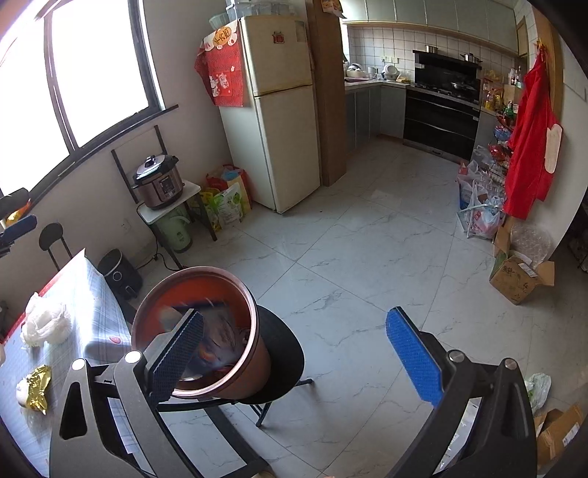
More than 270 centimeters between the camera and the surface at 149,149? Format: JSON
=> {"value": false}
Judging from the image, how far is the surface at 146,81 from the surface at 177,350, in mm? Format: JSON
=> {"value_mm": 1818}
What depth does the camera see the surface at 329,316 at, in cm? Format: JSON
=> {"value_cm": 106.7}
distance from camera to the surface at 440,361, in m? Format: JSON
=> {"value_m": 0.063}
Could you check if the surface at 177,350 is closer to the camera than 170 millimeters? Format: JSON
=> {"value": true}
